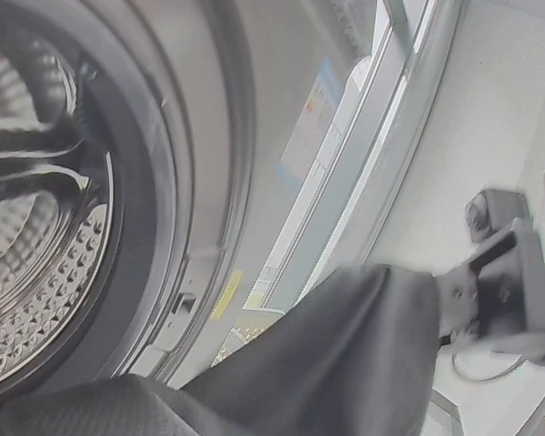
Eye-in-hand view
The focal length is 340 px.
(1) So how far away from us is point (162,317) in this picture?
1: 0.264 m
2: 0.125 m
Solution: 1
(2) Depth reading at point (300,44)?
1: 0.273 m
2: 0.952 m
3: 0.628 m
4: 0.414 m
Solution: 1
(3) Tell me how far it is between point (162,317) and point (189,127).
1: 0.248 m
2: 0.404 m
3: 0.153 m
4: 0.658 m
Solution: 3
(4) From this vantage point, how far off is point (238,231)?
1: 0.178 m
2: 0.302 m
Solution: 2
(5) Determine whether point (55,208) is located at a distance greater than 0.2 m from the camera.
1: Yes
2: No
Solution: 1
(6) Order point (312,144) and point (189,127) by distance to the camera: which is closest?
1: point (189,127)
2: point (312,144)
Solution: 1
(7) What distance is point (367,176) from the camera at?
1: 1.100 m
2: 0.286 m
3: 0.561 m
4: 2.158 m
Solution: 4
